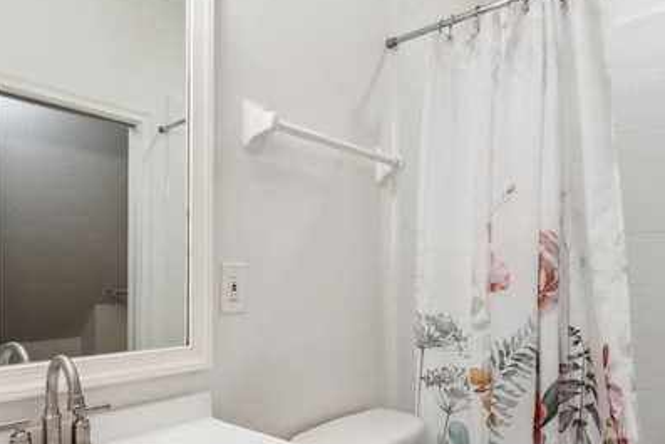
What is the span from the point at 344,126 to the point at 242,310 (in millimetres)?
699

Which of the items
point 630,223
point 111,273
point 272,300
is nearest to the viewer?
point 111,273

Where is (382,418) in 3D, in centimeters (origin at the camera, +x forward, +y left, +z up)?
(149, -15, -59)

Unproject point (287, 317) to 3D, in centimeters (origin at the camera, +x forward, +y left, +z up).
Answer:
(137, 13, -26)

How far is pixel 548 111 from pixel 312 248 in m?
0.71

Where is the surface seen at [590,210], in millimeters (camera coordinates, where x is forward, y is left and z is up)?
(1331, -635, 23)

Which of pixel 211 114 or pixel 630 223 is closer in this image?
pixel 211 114

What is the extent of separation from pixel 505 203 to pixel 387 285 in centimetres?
50

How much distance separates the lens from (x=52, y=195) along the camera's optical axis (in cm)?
96

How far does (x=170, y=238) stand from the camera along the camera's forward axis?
3.69ft

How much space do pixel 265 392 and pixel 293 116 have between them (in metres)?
0.76

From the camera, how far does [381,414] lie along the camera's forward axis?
1.53 m

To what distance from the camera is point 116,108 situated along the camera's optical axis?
108 centimetres

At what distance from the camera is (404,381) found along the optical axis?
176cm

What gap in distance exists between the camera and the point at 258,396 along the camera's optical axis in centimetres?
127

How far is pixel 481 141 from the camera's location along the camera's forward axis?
1.51 m

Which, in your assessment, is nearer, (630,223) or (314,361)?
(314,361)

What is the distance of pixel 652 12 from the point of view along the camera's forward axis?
2007 millimetres

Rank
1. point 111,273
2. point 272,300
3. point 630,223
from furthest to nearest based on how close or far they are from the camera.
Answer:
point 630,223 → point 272,300 → point 111,273

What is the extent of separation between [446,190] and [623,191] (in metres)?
0.81

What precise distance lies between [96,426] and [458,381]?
0.99 meters

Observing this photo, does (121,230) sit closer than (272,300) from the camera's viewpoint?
Yes

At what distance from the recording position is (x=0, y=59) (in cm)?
91
